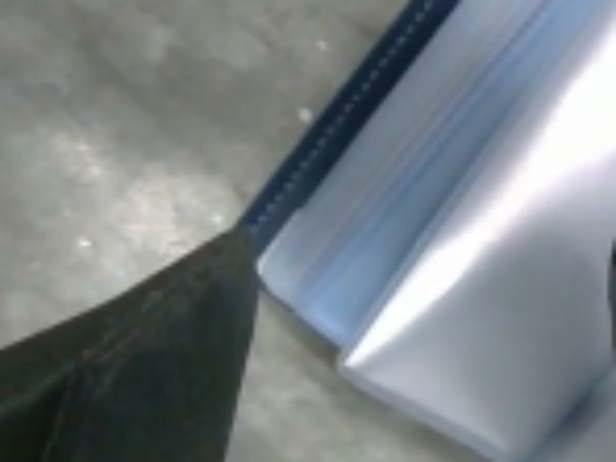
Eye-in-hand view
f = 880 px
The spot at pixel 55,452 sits 8.4 cm from the camera.
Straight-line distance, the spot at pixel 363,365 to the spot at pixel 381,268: 1.9 cm.
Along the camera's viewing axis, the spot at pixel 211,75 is 19.2 cm out.
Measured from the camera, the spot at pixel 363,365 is 17.4 cm away.
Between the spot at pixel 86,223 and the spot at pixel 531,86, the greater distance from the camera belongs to the spot at pixel 86,223.
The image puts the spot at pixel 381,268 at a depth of 17.4 cm.
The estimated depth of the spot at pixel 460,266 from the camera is 16.5 cm.
